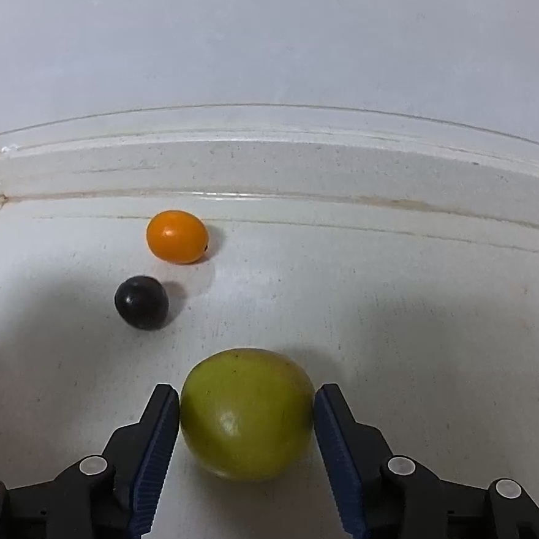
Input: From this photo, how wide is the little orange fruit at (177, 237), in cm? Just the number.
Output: 3.5
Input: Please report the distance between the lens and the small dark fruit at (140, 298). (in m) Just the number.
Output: 0.175
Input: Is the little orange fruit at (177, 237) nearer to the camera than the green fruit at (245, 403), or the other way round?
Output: green fruit
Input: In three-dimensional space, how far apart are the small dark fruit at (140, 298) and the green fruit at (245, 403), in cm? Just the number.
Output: 8.8
